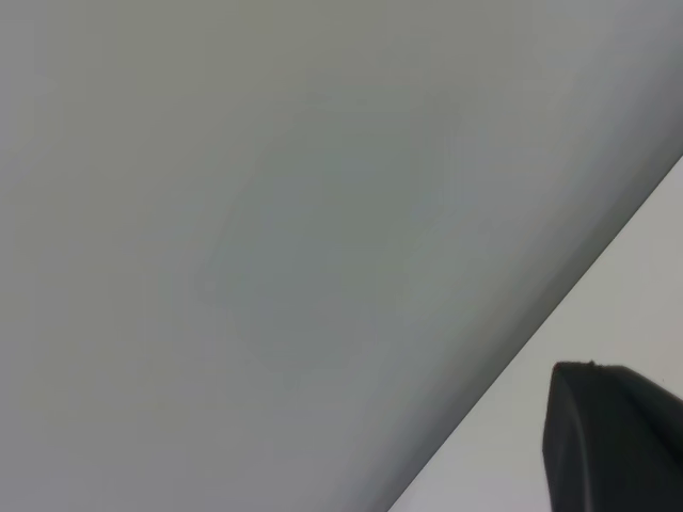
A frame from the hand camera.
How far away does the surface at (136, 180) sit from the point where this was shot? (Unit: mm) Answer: 472mm
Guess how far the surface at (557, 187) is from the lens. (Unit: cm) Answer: 67.3cm
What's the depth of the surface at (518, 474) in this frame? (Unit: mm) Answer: 645mm
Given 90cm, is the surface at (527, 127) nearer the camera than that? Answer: yes
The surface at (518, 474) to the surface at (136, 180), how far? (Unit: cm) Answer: 45.0cm
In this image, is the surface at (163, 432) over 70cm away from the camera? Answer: no
